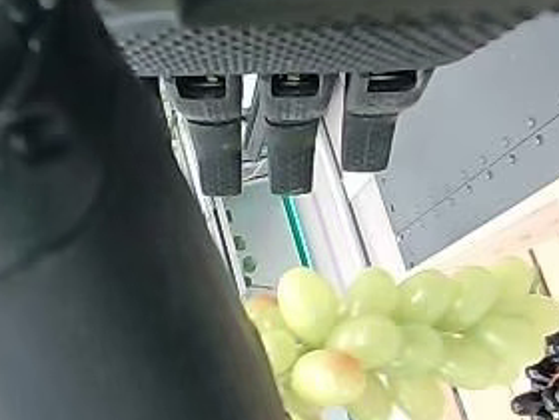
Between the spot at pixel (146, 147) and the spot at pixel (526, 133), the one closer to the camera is the spot at pixel (146, 147).
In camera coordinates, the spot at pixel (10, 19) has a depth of 0.053 meters.
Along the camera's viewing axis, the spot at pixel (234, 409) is 0.083 meters out.
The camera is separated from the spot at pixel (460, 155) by 0.657 meters.
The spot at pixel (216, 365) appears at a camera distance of 0.079 meters.
